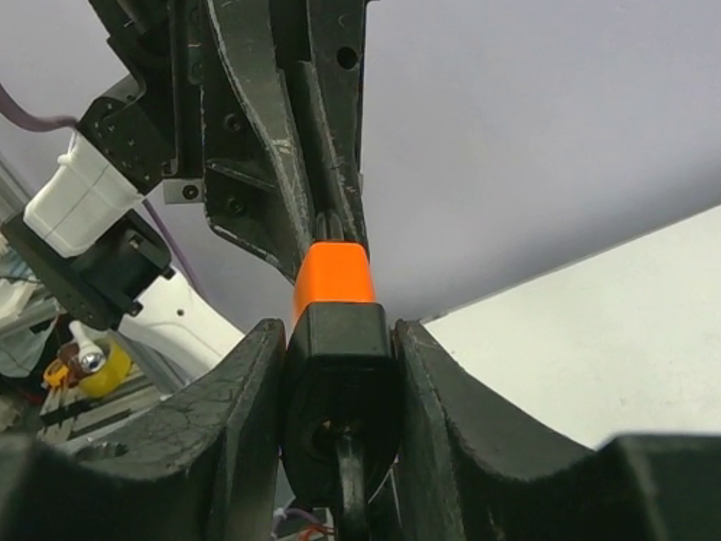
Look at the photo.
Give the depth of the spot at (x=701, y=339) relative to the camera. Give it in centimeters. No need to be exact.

66 centimeters.

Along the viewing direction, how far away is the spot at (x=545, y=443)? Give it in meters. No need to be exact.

0.08 meters.

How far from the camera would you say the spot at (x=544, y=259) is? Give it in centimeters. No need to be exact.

87 centimeters.

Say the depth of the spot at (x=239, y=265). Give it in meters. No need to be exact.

0.83 meters.

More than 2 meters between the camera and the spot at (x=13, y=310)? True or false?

False.

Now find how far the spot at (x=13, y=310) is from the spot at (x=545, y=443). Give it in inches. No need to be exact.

58 inches.

